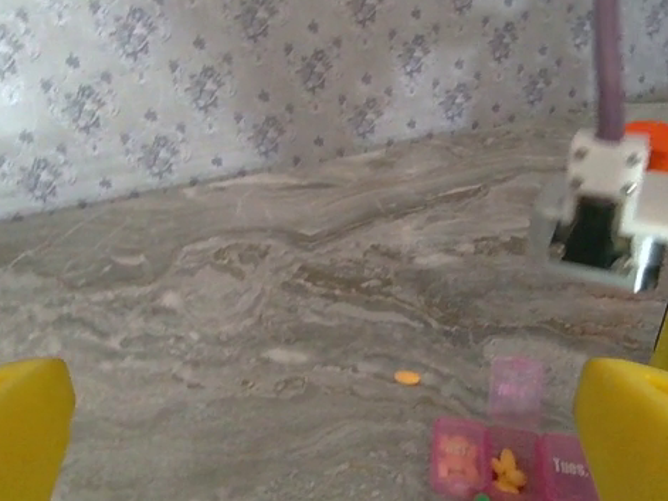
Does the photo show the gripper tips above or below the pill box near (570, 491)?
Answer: above
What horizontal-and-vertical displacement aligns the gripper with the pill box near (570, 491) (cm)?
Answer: right 12.6 cm; down 18.7 cm
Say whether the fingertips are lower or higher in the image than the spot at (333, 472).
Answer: higher
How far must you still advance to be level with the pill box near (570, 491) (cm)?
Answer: 11.4 cm
